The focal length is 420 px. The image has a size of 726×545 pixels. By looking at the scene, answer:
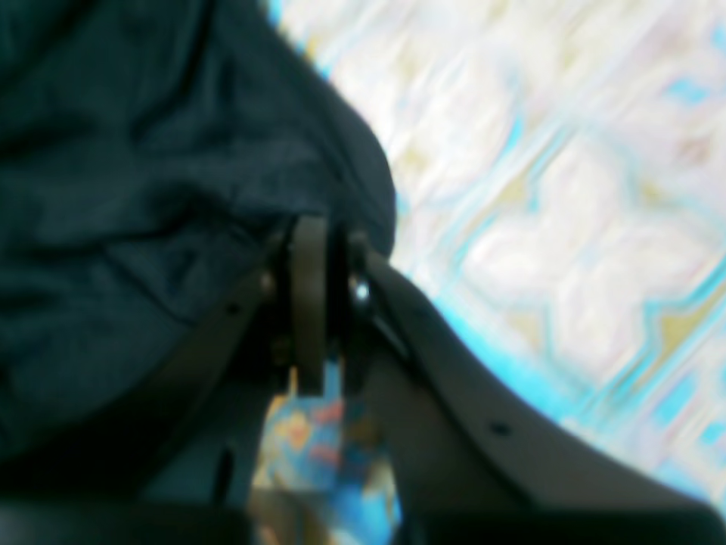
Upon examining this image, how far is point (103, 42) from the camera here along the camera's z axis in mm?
157

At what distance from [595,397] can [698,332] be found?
4.1 centimetres

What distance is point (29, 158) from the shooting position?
15.1 cm

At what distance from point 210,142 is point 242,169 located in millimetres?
18

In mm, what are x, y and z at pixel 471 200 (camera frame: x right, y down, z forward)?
(40, -27, 161)

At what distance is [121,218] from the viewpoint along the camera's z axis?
14.6 cm

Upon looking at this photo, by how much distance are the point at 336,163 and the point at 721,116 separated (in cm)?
14.3

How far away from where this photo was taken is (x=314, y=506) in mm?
146

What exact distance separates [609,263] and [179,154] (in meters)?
0.16

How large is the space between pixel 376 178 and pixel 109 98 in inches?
4.37

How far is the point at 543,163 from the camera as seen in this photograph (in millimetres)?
163

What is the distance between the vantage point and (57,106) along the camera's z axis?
0.502 feet

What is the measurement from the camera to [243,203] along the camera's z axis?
147 millimetres

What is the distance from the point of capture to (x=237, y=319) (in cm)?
7.9

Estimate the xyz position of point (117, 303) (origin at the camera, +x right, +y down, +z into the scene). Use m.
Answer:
(-0.092, 0.011, 0.146)

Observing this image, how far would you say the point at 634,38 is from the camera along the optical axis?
171mm

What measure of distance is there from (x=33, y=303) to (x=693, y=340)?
0.773 feet

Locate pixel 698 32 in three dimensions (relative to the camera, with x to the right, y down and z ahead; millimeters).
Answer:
(128, -92, 170)
